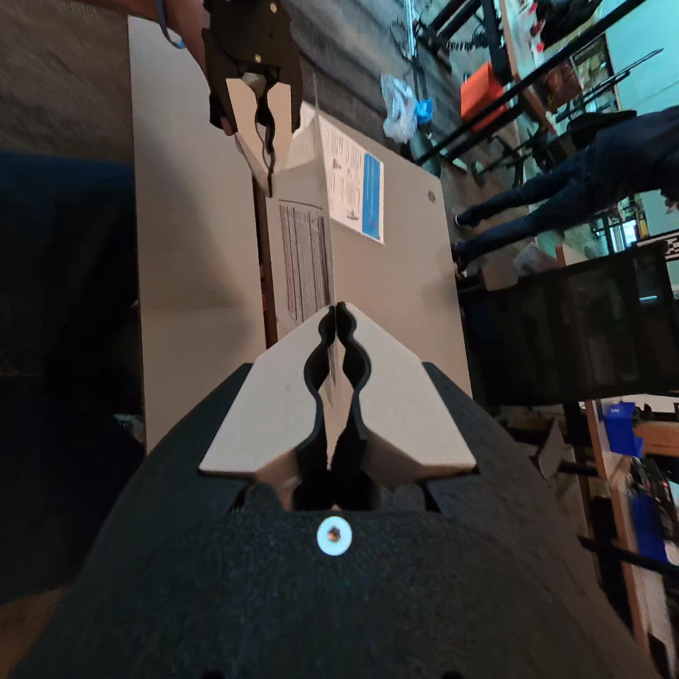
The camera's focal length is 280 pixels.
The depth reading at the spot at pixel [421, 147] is 199.2 cm.
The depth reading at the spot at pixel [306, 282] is 19.5 cm.
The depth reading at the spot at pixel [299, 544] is 4.8 cm.
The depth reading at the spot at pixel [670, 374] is 83.4 cm.
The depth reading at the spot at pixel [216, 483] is 6.2 cm.
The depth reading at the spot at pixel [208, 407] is 8.0 cm.
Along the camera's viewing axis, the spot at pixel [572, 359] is 94.0 cm out.
